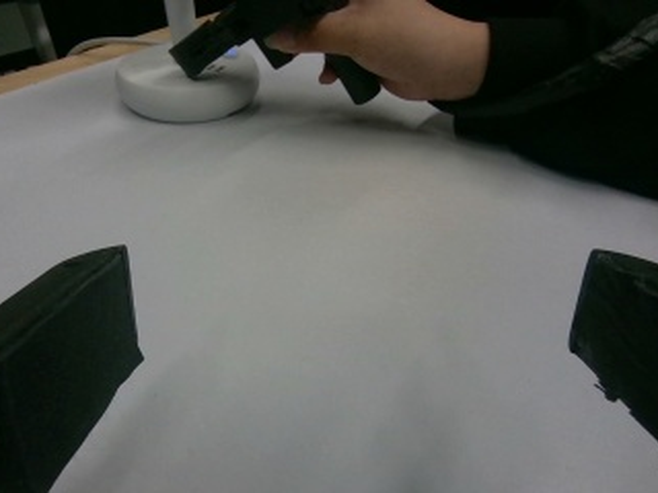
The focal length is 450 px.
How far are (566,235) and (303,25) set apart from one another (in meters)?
0.208

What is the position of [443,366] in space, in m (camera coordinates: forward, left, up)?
(0.194, -0.049, -0.052)

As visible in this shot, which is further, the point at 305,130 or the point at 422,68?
the point at 305,130

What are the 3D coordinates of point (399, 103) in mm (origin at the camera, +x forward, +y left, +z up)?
(399, -63, 127)

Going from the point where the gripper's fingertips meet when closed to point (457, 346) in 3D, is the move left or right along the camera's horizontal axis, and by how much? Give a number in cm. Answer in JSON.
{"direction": "right", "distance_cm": 5.3}

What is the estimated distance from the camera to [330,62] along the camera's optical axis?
32.7cm

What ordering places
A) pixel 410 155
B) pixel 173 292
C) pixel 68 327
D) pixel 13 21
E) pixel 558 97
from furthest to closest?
pixel 13 21 → pixel 410 155 → pixel 558 97 → pixel 173 292 → pixel 68 327

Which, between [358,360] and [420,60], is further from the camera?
[420,60]

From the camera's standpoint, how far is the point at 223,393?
0.177 metres

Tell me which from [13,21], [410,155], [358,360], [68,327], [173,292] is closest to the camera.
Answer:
[68,327]

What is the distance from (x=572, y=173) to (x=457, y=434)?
0.233 metres

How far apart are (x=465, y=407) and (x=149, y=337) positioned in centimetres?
13.7

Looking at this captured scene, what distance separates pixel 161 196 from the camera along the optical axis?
27.6 centimetres

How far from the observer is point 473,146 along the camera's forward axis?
347mm

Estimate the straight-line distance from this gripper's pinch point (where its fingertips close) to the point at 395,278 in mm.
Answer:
123

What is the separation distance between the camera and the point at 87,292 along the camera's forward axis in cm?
7.6

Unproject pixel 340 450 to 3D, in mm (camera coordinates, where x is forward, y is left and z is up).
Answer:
(163, -4, -75)

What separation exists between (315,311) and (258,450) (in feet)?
0.231

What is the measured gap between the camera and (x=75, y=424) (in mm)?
73

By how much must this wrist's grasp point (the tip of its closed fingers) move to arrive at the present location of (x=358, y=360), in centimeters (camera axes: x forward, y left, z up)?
(8.0, -0.8, -4.2)

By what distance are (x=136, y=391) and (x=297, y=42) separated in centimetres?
23.2

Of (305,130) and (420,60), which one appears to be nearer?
(420,60)

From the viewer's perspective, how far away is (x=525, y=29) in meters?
0.285

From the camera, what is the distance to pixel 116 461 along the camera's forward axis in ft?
0.504

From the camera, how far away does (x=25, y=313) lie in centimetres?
6.6

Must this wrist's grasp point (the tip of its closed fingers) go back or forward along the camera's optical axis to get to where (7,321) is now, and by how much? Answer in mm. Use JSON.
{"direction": "back", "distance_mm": 50}

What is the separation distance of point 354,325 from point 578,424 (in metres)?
0.097
